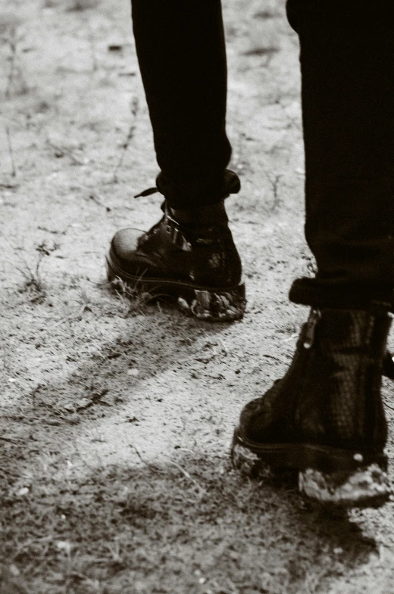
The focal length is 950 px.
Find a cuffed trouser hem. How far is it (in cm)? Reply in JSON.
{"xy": [198, 190], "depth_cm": 140.8}
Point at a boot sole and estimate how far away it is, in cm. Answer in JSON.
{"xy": [317, 471], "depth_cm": 114.0}
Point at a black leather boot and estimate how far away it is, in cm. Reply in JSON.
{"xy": [326, 413], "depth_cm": 113.2}
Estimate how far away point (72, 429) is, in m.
1.317
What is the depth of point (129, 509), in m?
1.182
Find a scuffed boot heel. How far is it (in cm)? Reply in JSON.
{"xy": [346, 486], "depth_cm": 111.8}
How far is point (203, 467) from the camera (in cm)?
125.2
